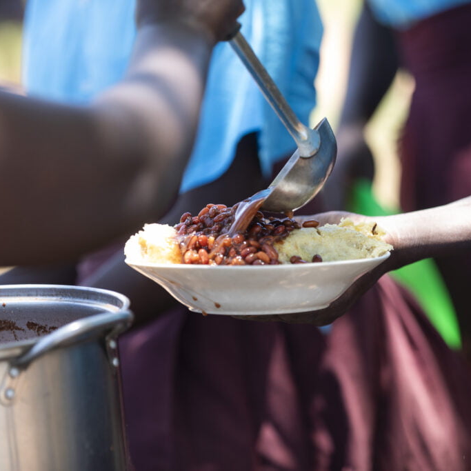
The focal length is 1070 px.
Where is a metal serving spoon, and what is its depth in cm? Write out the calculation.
Position in the image: (305, 139)
Edges: (239, 26), (311, 198)
Apparent span = √((311 − 239)² + (198 − 26)²) = 186 px
Real span ≈ 17.3 cm
Distance from the camera = focal length × real span / apparent span = 1070 × 17.3 / 186 = 99.5 cm
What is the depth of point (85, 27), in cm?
129.3
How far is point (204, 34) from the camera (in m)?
1.004
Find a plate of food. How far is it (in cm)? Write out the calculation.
Position in the image: (255, 261)
Edges: (126, 259), (384, 259)
Apparent span = 384 − 126 = 258 px
Real span ≈ 22.1 cm
Distance from the camera = focal length × real span / apparent span = 1070 × 22.1 / 258 = 91.7 cm
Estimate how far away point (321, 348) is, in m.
1.244
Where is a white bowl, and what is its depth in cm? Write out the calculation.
Position in the image: (257, 286)
Edges: (134, 269), (389, 254)
Apparent span = √((389 − 134)² + (269 − 254)²) = 255 px
Real span ≈ 21.3 cm
Distance from the camera = focal length × real span / apparent span = 1070 × 21.3 / 255 = 89.4 cm
